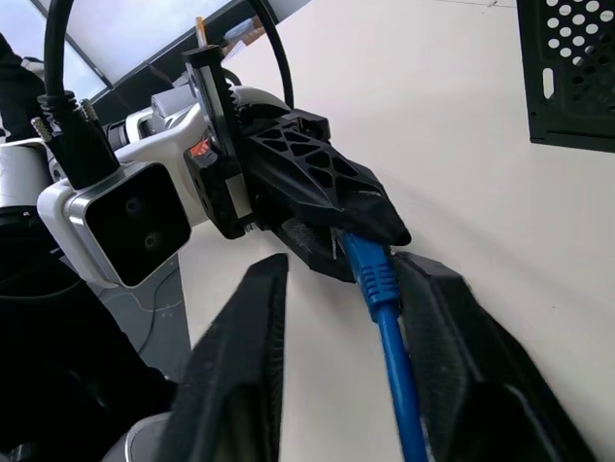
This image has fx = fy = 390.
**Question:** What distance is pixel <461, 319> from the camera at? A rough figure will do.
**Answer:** 0.07 m.

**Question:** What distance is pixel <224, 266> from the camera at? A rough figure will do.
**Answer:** 0.29 m.

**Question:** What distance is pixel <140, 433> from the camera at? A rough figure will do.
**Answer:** 0.31 m.

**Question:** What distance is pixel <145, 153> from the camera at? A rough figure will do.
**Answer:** 0.17 m.

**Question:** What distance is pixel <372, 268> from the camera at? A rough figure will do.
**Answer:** 0.10 m.

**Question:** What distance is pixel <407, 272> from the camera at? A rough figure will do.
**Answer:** 0.08 m.

